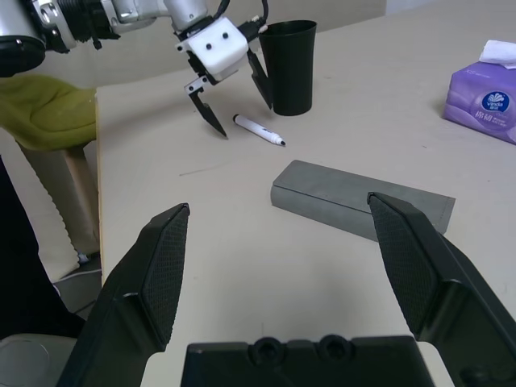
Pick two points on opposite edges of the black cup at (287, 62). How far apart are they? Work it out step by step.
Actual span: about 13.4 cm
Endpoints: (287, 21), (287, 115)
Span in pixels = 115 - 21 = 94 px
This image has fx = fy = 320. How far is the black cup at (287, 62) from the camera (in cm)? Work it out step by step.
Depth = focal length * actual span / span in pixels = 320 * 13.4 / 94 = 45.6 cm
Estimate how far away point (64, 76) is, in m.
1.112
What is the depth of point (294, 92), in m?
0.460
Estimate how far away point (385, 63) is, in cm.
59.7
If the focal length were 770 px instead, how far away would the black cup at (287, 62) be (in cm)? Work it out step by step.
Depth = focal length * actual span / span in pixels = 770 * 13.4 / 94 = 109.8 cm
